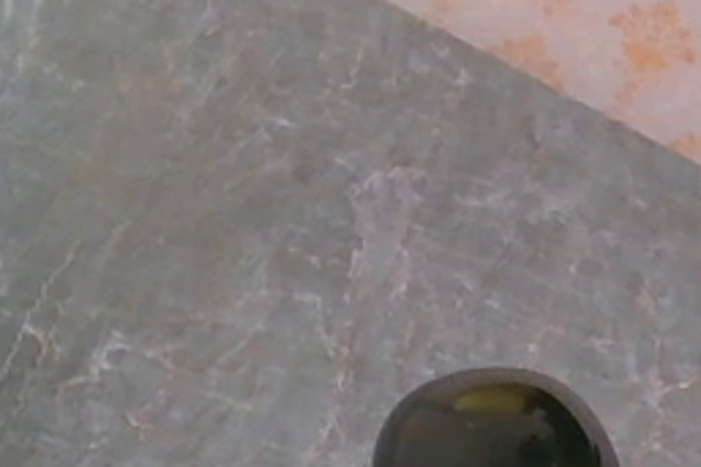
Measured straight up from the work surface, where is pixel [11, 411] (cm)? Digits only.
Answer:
0.0
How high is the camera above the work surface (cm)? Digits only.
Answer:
32.8
